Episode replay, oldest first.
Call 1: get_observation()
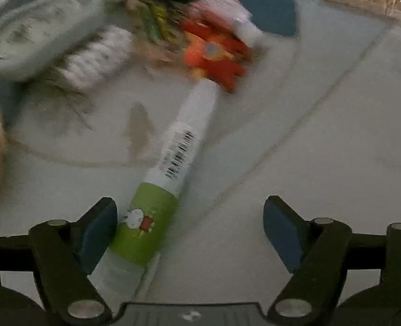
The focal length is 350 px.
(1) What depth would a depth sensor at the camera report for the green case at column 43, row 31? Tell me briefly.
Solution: Depth: 17.8 cm.
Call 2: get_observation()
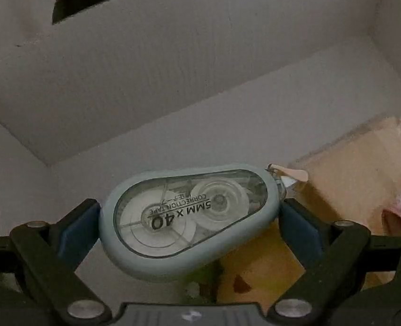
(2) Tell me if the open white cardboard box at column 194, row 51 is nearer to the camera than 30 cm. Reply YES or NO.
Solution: YES
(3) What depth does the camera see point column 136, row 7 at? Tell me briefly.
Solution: Looks like 15.0 cm.
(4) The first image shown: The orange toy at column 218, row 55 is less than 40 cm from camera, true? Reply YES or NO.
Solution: YES
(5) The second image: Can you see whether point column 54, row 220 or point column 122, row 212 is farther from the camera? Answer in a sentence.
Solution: Point column 54, row 220 is the farther one.
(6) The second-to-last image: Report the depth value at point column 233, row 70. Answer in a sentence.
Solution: It's roughly 19.2 cm from the lens.
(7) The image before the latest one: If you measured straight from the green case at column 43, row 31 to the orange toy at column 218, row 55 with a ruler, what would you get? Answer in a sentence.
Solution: The distance is about 10.2 cm.
